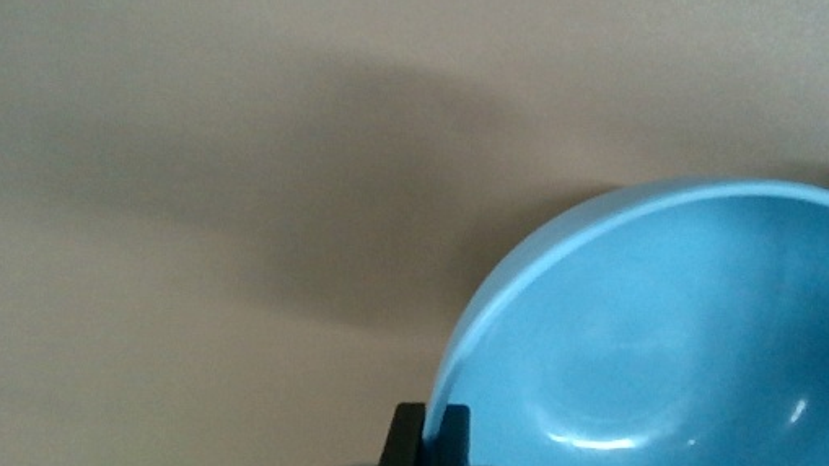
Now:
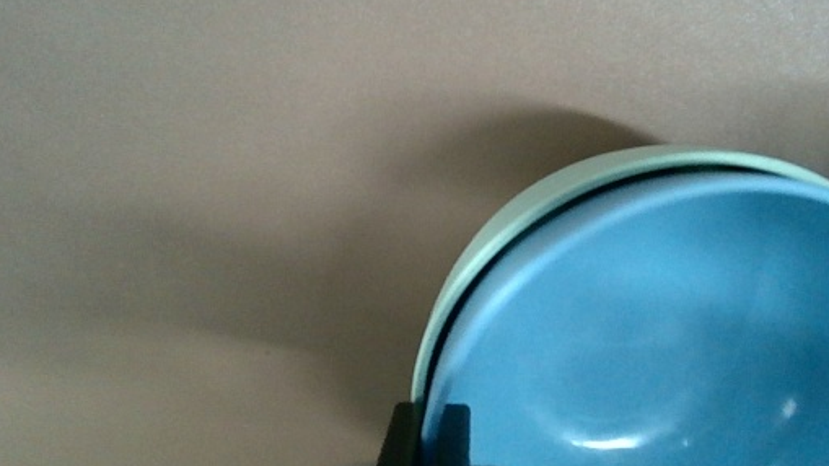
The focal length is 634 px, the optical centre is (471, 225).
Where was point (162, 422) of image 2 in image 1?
[374, 380]
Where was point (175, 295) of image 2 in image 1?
[390, 301]
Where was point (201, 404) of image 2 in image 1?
[400, 368]
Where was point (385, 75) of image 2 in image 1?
[526, 170]
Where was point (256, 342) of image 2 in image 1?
[437, 329]
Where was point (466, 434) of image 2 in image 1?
on the gripper
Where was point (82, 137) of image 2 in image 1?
[346, 210]
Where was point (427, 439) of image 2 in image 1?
on the gripper
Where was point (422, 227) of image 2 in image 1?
hidden
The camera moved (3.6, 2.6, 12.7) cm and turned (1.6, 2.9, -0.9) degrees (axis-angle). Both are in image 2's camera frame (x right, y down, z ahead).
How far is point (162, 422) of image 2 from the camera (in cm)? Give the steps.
Match in image 1: (374, 380)
Lens distortion: small
Without the rotation = (374, 380) rotated by (-1.6, -2.9, 0.9) degrees = (337, 399)
Disparity in x = 337 - 162 = 175 px
Pixels from centre = 337 - 471 = -134 px
Depth = (focal length * move right - pixels from centre * move ahead) / disparity = (634 * 3.6 - (-134) * 12.7) / 175 = (2282.4 - (-1701.8)) / 175 = 3984.2 / 175 = 22.8 cm
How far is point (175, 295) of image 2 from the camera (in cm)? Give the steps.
Match in image 1: (390, 301)
Lens distortion: small
Without the rotation = (390, 301) rotated by (-1.6, -2.9, 0.9) degrees = (355, 318)
Disparity in x = 355 - 175 = 180 px
Pixels from centre = 355 - 471 = -116 px
Depth = (focal length * move right - pixels from centre * move ahead) / disparity = (634 * 3.6 - (-116) * 12.7) / 180 = (2282.4 - (-1473.2)) / 180 = 3755.6 / 180 = 20.9 cm
